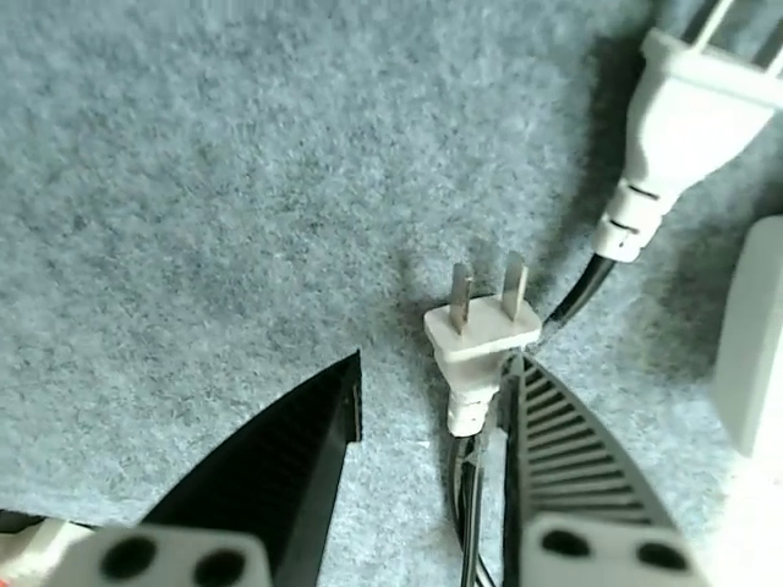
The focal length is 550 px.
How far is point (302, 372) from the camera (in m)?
0.147
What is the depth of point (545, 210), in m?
0.114
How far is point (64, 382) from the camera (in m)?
0.162
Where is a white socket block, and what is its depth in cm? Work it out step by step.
Location: (749, 332)
Edge pixels: (746, 235), (746, 456)
Size in the image = 456 - 235 = 221 px
Real size: about 4.6 cm
Distance = focal length * real size / size in the image = 550 * 4.6 / 221 = 11.4 cm
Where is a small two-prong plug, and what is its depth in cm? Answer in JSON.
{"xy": [483, 334], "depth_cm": 11.8}
